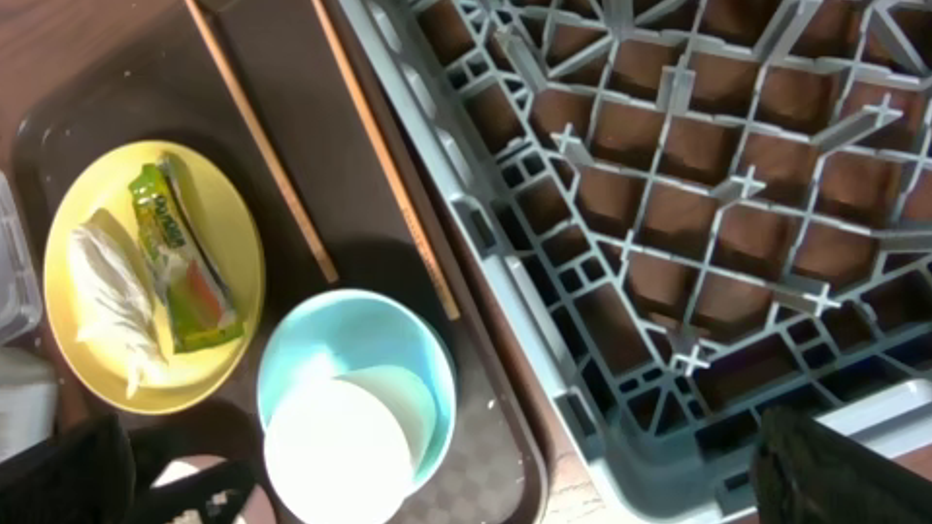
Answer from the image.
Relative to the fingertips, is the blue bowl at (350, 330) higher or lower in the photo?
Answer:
higher
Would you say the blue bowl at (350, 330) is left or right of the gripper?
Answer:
left
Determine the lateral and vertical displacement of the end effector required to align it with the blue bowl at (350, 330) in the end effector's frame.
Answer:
1.8 inches left and 5.1 inches down
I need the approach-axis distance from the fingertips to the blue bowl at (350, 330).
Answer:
about 9.1 inches
